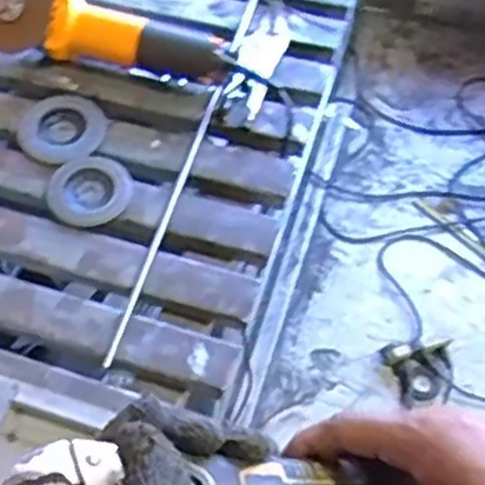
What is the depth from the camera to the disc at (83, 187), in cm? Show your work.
Opposite edges: (45, 192), (133, 192)
True size across the view ≈ 9.2 cm
Size in the image = 133 − 45 = 88 px
Focal length ≈ 780 px
Depth = focal length × true size ÷ size in the image = 780 × 9.2 ÷ 88 = 81.5 cm
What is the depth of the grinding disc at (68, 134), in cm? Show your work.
Opposite edges: (16, 129), (107, 129)
True size across the view ≈ 10.0 cm
Size in the image = 107 − 16 = 91 px
Depth = focal length × true size ÷ size in the image = 780 × 10.0 ÷ 91 = 85.7 cm
